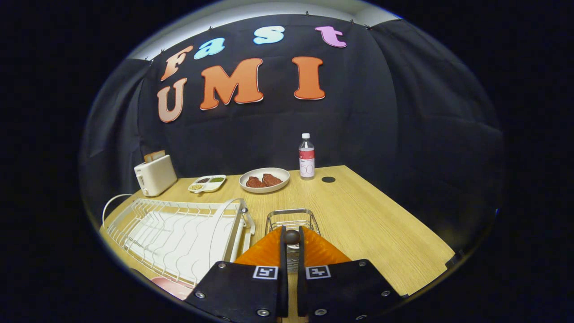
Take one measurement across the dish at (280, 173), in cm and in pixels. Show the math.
True span ≈ 19.1 cm
Edge pixels: (239, 183), (289, 177)
Span in the image = √((289 − 239)² + (183 − 177)²) = 50 px
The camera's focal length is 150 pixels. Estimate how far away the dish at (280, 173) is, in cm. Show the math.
Depth = focal length × true span ÷ span in the image = 150 × 19.1 ÷ 50 = 57.3 cm
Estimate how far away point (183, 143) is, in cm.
66.7
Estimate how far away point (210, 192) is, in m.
0.483
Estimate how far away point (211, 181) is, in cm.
55.5
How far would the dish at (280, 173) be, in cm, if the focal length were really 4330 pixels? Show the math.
Depth = focal length × true span ÷ span in the image = 4330 × 19.1 ÷ 50 = 1654.1 cm
